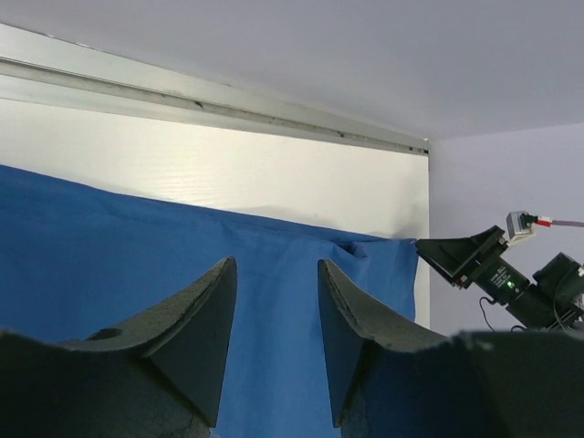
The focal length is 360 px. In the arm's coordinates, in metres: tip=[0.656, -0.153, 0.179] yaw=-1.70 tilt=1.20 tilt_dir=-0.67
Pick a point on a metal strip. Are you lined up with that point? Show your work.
Metal strip: at (211, 96)
Spot straight below the gripper: (111, 252)
Offset right in the picture: about 0.099 m
Offset up in the picture: about 0.144 m
Picture right, in the arm's axes = (cos(yaw), sin(yaw)) = (cos(-1.70), sin(-1.70)) = (-0.129, -0.992)
Picture up, in the arm's axes = (-sin(yaw), cos(yaw)) = (0.992, -0.129)
Move = offset right * picture right + offset up * picture up = 0.099 * (-0.129, -0.992) + 0.144 * (0.992, -0.129) = (0.130, -0.117) m
New position = tip + move = (0.656, -0.153) + (0.130, -0.117) = (0.786, -0.270) m
Length of the move = sqrt(0.130^2 + (-0.117)^2) = 0.175 m
Lined up (within 0.02 m)? 0.175 >= 0.02, so no
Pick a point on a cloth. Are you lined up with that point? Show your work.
Cloth: at (138, 265)
Spot straight below the gripper: (111, 252)
Offset right in the picture: about 0.019 m
Offset up in the picture: about -0.010 m
Picture right, in the arm's axes = (cos(yaw), sin(yaw)) = (cos(-1.70), sin(-1.70)) = (-0.129, -0.992)
Picture up, in the arm's axes = (-sin(yaw), cos(yaw)) = (0.992, -0.129)
Move = offset right * picture right + offset up * picture up = 0.019 * (-0.129, -0.992) + (-0.010) * (0.992, -0.129) = (-0.012, -0.018) m
New position = tip + move = (0.656, -0.153) + (-0.012, -0.018) = (0.644, -0.171) m
Length of the move = sqrt((-0.012)^2 + (-0.018)^2) = 0.022 m
Lined up (within 0.02 m)? 0.022 >= 0.02, so no
